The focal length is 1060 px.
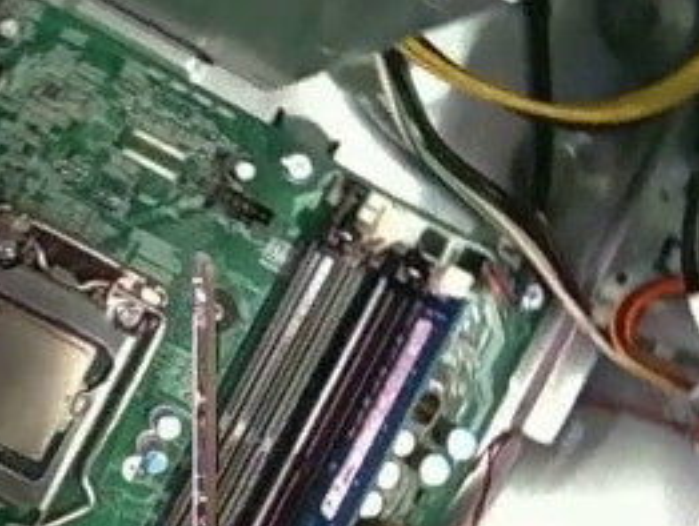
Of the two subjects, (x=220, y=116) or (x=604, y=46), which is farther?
(x=604, y=46)

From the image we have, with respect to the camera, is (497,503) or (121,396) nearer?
(121,396)

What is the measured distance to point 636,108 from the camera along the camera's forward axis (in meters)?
0.250

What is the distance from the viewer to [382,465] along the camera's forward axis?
0.268m

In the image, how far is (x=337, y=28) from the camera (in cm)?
19.2

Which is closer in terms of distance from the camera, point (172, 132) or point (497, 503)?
point (172, 132)

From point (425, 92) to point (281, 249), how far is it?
60 mm

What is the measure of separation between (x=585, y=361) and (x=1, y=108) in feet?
0.571

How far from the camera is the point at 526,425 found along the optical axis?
0.308 m

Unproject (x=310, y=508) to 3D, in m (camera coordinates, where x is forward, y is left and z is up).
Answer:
(0.271, 0.010, -0.061)

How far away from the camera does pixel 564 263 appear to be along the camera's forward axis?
0.292 meters

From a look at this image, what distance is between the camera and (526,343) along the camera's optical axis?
0.303m

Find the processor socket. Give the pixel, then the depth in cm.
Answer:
[4,380], 25.6 cm

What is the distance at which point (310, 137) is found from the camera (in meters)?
0.290

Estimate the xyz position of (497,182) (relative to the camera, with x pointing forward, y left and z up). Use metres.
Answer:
(0.306, -0.040, 0.023)

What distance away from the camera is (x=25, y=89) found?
258 millimetres

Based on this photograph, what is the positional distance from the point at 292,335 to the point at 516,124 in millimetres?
88

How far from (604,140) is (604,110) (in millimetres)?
63
